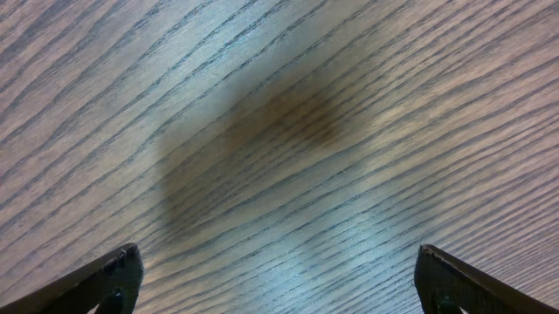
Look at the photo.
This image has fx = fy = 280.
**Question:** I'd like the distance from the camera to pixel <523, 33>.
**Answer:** Roughly 132 millimetres

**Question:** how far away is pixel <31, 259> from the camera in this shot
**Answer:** Roughly 151 millimetres

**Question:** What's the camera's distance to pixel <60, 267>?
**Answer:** Roughly 153 millimetres

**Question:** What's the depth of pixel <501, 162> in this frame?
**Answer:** Roughly 148 millimetres

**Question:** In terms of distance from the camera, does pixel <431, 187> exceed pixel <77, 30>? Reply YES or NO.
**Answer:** YES

